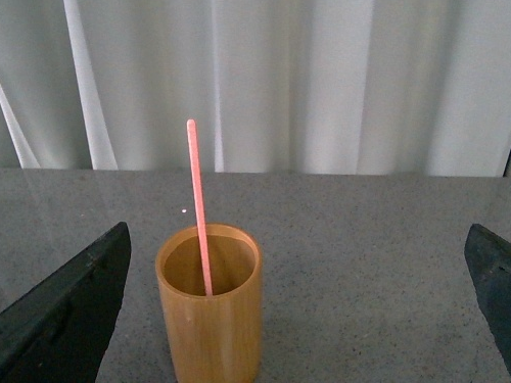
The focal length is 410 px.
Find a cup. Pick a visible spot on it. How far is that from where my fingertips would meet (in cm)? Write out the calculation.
Where the fingertips would meet: at (288, 234), depth: about 10.0 cm
Cup: at (214, 331), depth: about 29.5 cm
Forward = object depth - fingertip depth = 29.5 - 10.0 = 19.5 cm
Right of the fingertips: about -3.9 cm
Down from the fingertips: about 11.5 cm
Distance = sqrt(forward^2 + right^2 + down^2) = sqrt(19.5^2 + (-3.9)^2 + 11.5^2) = 23.0 cm
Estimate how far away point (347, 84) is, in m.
0.561
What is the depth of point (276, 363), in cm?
37.2
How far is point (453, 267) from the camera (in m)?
0.471
